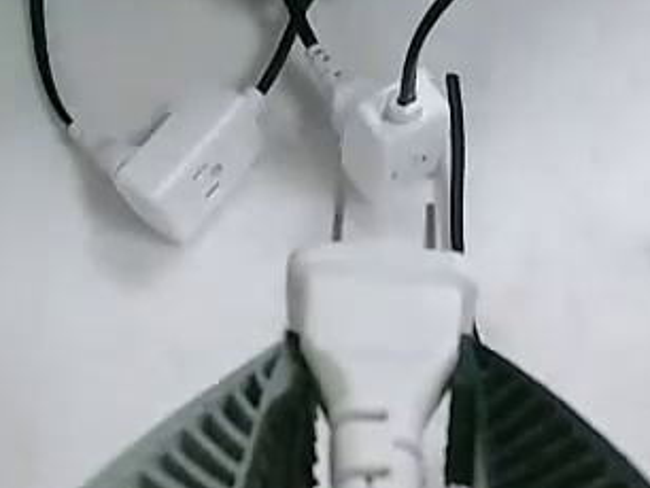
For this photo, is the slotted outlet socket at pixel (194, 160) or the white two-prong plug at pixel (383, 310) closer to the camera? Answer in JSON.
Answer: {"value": "white two-prong plug"}
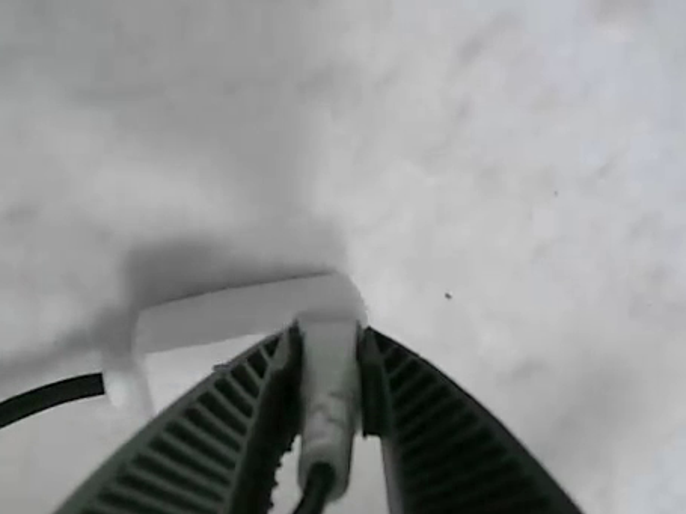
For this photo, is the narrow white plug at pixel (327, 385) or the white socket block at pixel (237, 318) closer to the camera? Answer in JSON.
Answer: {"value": "narrow white plug"}
